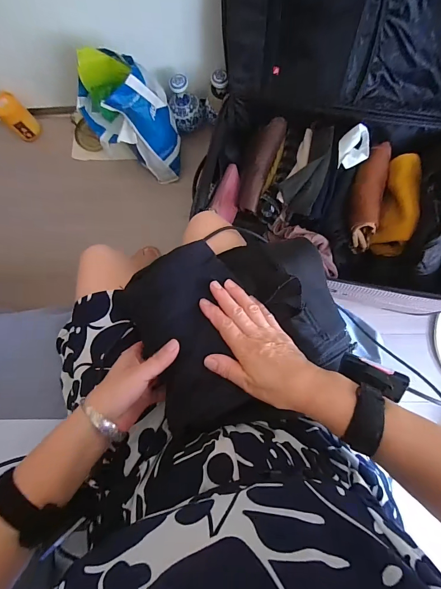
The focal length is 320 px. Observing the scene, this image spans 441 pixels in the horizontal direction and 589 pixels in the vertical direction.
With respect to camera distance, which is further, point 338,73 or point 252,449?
point 338,73

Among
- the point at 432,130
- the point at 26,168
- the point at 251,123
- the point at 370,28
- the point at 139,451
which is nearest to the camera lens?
the point at 139,451

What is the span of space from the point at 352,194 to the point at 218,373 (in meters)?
0.682

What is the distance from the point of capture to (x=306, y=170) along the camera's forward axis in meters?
0.839

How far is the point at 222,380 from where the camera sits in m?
0.374

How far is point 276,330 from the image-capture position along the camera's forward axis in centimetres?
38.7

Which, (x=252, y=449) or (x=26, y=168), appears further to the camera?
(x=26, y=168)

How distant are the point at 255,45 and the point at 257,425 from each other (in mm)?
876

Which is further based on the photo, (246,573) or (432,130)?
(432,130)

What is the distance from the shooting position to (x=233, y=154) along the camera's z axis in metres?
0.962

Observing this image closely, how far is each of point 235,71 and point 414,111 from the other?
1.528ft

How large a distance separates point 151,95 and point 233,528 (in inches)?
36.18

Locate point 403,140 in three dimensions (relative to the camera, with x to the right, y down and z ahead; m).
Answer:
(0.504, -0.421, 0.880)

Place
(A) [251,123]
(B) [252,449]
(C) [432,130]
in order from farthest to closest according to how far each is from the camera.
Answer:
(A) [251,123] > (C) [432,130] > (B) [252,449]

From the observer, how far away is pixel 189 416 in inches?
14.16

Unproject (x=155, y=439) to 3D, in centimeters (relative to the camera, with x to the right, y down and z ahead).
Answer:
(-8.1, 18.0, 39.6)

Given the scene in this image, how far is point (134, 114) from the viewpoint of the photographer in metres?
0.836

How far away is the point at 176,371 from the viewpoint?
376 millimetres

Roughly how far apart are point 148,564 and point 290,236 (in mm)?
789

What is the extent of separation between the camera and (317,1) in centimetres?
70.0

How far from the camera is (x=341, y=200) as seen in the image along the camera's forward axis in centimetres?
83.9

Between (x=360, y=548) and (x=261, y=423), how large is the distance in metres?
0.202

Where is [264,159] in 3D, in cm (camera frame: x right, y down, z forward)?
(12.5, -38.2, 90.8)
